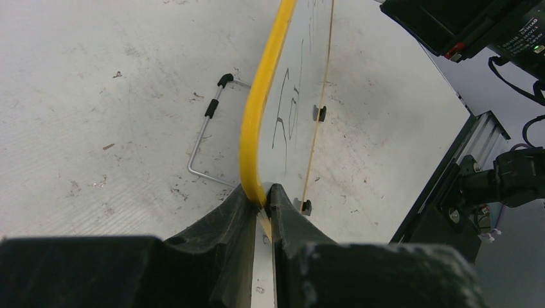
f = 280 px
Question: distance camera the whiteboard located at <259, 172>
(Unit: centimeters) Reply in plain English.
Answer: The camera is 10.3 cm from the whiteboard located at <259, 172>.

